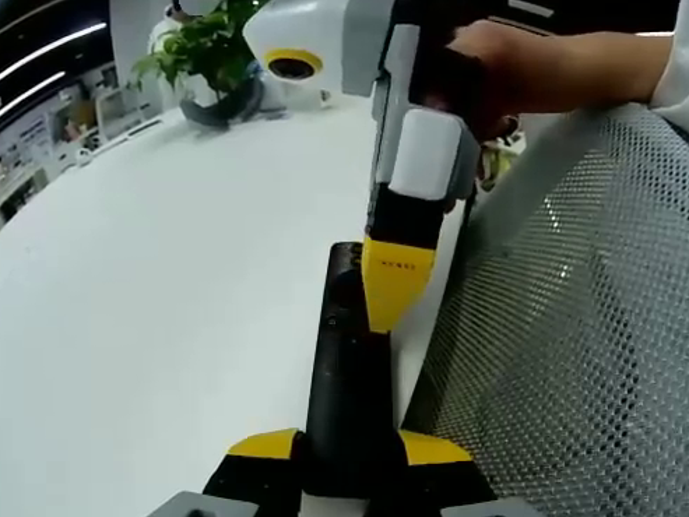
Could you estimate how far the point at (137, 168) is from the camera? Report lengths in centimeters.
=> 41.8 cm or so.
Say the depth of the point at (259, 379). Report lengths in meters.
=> Depth: 0.143 m.
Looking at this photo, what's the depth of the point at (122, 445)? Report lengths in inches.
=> The depth is 4.1 in.
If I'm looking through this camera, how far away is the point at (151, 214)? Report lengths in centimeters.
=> The camera is 28.3 cm from the point at (151, 214).
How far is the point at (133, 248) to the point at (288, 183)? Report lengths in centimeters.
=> They're about 17.6 cm apart.
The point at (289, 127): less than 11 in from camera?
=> no
